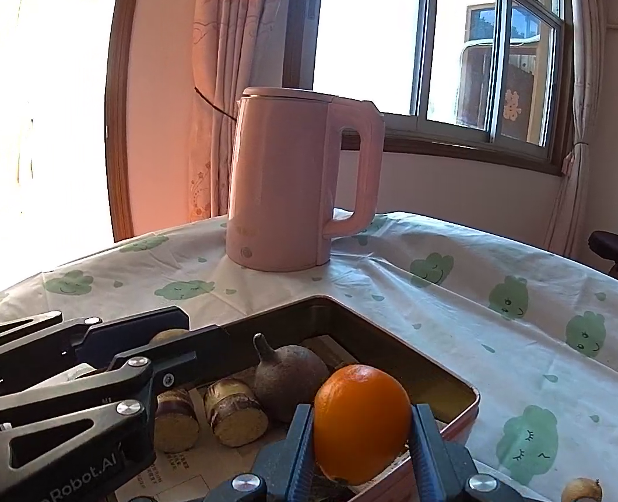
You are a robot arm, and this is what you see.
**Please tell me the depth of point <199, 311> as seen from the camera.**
Point <199, 311> sits about 13.0 inches away.

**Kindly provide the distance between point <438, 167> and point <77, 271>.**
Around 54.0 inches, point to point.

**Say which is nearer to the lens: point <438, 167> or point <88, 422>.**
Should be point <88, 422>.

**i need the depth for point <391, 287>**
It's 14.4 inches away.

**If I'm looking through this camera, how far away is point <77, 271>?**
Roughly 14.5 inches from the viewpoint.

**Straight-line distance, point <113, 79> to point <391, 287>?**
approx 38.6 inches

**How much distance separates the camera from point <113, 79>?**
Maybe 33.0 inches.

